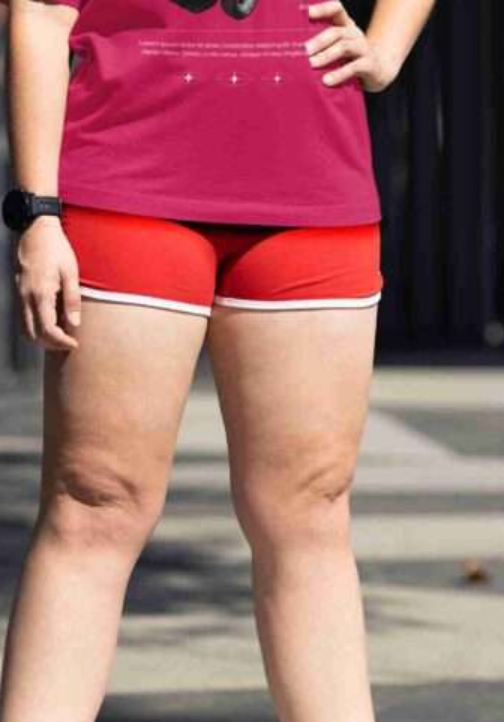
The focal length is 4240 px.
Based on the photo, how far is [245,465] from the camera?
5.80 m

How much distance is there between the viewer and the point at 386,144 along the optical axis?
24664mm

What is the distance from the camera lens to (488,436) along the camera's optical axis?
676 inches

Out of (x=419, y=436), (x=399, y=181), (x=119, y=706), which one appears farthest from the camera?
(x=399, y=181)

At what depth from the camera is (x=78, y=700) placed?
570cm

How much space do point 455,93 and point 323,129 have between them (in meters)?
19.2

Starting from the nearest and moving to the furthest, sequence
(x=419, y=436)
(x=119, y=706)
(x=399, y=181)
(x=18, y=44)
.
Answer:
1. (x=18, y=44)
2. (x=119, y=706)
3. (x=419, y=436)
4. (x=399, y=181)

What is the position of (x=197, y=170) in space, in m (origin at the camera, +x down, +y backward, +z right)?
(-0.25, -5.58, -0.07)

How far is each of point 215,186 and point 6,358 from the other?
14971 mm

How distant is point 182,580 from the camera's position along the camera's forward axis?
1112 centimetres

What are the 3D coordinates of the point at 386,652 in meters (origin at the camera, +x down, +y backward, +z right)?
(0.65, -9.45, 0.30)

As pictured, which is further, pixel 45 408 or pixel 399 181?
pixel 399 181

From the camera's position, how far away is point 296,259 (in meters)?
5.67

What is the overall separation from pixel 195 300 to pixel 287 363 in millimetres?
165

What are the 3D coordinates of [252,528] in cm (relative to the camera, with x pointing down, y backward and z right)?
(23, -587, 0)

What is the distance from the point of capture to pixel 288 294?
5.68 metres

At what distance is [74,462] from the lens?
18.5 ft

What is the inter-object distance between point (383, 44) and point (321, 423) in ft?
1.75

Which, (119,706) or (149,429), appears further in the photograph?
(119,706)

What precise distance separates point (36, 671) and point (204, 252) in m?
0.61

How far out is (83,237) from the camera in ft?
18.3

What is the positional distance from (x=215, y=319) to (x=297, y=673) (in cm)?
51

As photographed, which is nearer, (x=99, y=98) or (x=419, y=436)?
(x=99, y=98)
